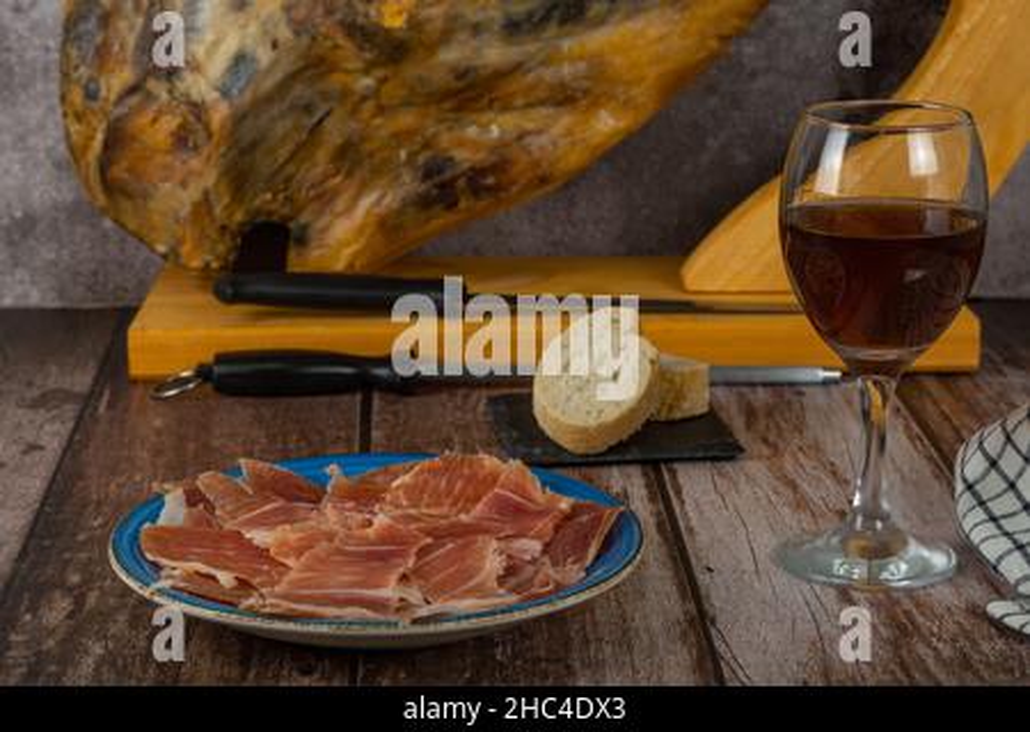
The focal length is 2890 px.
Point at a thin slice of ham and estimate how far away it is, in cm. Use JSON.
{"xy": [351, 575], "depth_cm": 111.1}
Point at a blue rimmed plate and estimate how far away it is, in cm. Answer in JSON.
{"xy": [383, 632], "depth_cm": 108.1}
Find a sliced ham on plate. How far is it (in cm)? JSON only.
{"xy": [376, 538], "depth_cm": 114.1}
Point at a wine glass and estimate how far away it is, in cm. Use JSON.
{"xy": [882, 293], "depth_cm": 114.7}
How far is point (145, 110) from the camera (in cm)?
153.9
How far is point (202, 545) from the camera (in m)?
1.139
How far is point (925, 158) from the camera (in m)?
1.148
